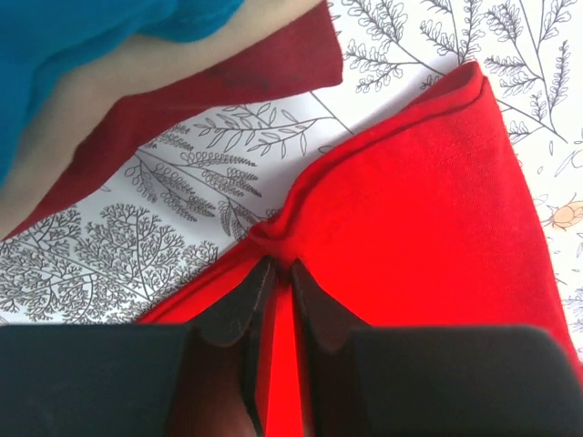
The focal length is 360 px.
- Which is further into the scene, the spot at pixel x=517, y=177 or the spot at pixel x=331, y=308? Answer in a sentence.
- That's the spot at pixel x=517, y=177.
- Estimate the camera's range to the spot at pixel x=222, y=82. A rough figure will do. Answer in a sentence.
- That's 4 inches.
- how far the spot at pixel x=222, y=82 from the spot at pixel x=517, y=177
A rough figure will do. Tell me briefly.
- Roughly 5 inches in a straight line.
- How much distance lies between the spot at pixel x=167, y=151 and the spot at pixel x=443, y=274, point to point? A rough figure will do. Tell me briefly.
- approx 6 inches
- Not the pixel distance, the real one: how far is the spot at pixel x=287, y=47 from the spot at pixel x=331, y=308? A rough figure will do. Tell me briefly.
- About 3 inches, straight-line.
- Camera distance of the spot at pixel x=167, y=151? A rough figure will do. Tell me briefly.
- Roughly 5 inches.
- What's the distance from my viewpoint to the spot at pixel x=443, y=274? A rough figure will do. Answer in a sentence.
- Its depth is about 7 inches.
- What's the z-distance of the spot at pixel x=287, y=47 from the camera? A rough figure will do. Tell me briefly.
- Roughly 4 inches.
